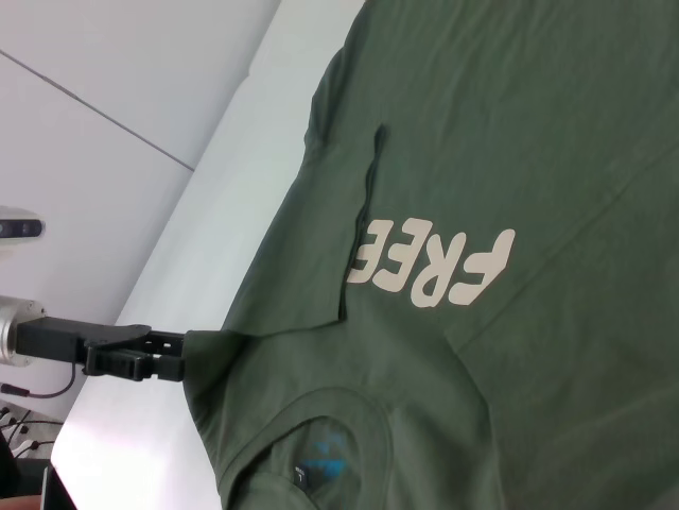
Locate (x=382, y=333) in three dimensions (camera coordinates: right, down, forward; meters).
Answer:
(0.024, 0.050, 0.418)

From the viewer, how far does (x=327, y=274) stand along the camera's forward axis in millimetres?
508

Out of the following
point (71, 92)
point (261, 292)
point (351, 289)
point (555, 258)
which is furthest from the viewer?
point (71, 92)

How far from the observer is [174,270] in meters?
0.821

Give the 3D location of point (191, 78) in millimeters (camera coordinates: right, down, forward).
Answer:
(-236, -273, 989)

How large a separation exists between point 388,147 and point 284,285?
146mm

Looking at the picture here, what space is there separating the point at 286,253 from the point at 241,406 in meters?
0.141

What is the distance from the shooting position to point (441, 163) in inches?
18.31

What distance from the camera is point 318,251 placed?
21.11 inches

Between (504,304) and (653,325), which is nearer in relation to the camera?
(653,325)

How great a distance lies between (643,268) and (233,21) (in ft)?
2.859

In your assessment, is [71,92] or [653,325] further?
[71,92]

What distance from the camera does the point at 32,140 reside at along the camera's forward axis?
0.879 m

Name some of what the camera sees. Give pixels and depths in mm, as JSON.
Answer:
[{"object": "pale wall", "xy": [94, 117], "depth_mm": 921}]

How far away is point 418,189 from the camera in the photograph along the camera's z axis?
472 mm

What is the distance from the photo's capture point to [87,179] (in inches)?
36.18

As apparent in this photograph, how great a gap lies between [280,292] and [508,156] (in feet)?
0.759

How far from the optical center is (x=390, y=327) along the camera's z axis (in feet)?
1.359
